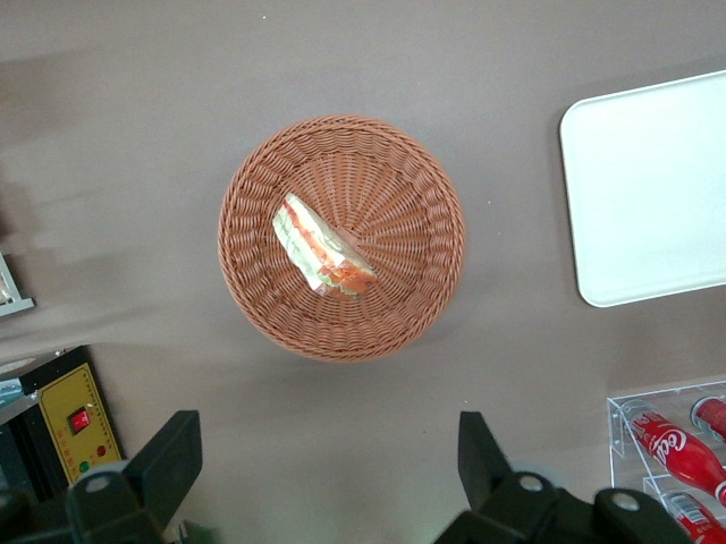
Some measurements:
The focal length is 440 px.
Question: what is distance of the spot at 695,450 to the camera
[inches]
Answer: That's 20.2 inches.

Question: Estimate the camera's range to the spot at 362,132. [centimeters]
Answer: Approximately 50.4 centimeters.

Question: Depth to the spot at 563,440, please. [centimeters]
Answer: Roughly 62.3 centimeters.

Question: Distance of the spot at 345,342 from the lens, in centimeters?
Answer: Somewhere near 55.9 centimeters.

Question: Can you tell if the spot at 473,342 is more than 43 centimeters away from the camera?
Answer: Yes.

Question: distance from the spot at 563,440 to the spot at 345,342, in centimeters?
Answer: My estimate is 34.7 centimeters.

